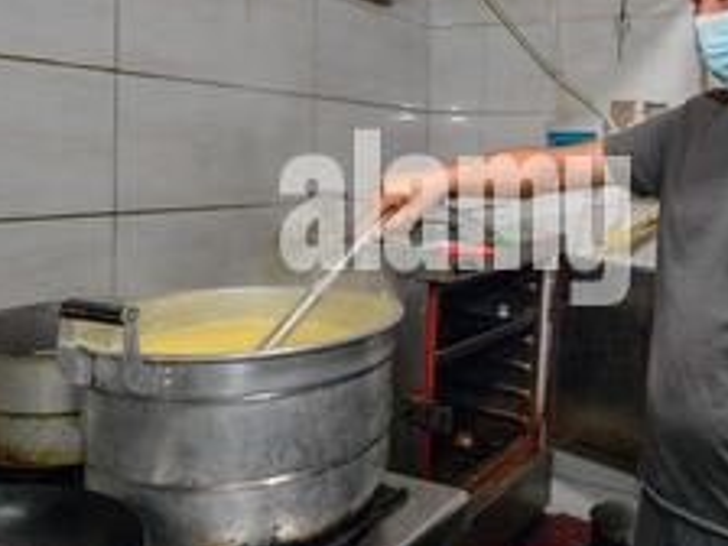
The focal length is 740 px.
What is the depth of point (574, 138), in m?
2.252
